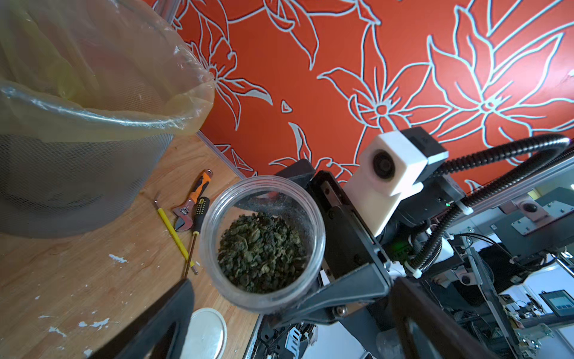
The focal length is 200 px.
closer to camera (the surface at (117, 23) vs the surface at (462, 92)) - the surface at (117, 23)
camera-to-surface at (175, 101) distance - 29.3 centimetres
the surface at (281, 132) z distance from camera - 68.8 centimetres
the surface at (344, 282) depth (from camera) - 15.1 centimetres
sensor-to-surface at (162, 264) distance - 39.5 centimetres
